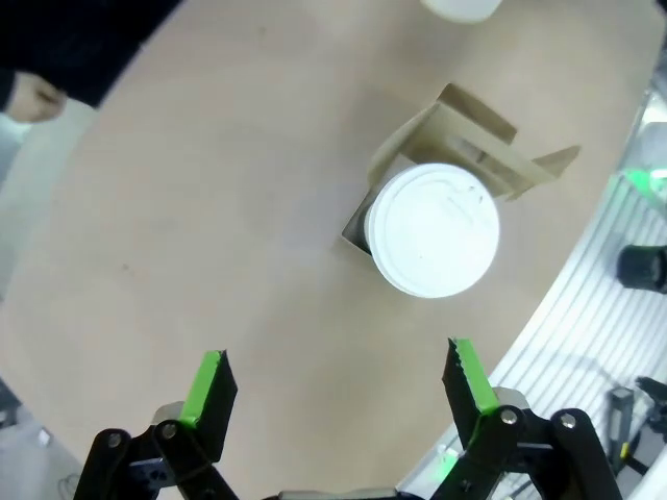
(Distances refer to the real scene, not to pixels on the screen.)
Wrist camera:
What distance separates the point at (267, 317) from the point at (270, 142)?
7.7 inches
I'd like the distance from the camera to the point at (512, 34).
15.9 inches
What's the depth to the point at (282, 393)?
16.3 inches
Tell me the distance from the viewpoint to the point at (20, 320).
16.3 inches
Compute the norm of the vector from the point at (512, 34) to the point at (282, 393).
21.3 inches
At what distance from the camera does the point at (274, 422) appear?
16.4 inches
